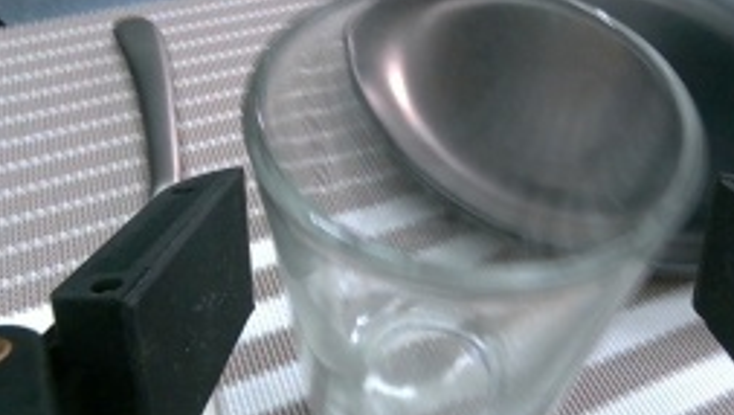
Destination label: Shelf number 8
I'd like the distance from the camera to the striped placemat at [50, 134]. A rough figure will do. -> 24cm
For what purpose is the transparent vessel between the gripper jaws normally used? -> It is normally used for holding and drinking beverages.
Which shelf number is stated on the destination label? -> The destination label states shelf number 8.
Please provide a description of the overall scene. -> A clear drinking glass stands between the black jaws of a gripper, above a woven surface with brown and white stripes. A dark, shiny dish is visible behind and through the glass. The metal handle of a utensil lies to the left.
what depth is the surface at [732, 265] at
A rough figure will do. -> 9cm
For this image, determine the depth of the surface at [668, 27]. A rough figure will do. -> 27cm
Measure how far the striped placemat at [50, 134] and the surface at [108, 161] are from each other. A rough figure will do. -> 3cm
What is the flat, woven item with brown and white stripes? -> A striped placemat.
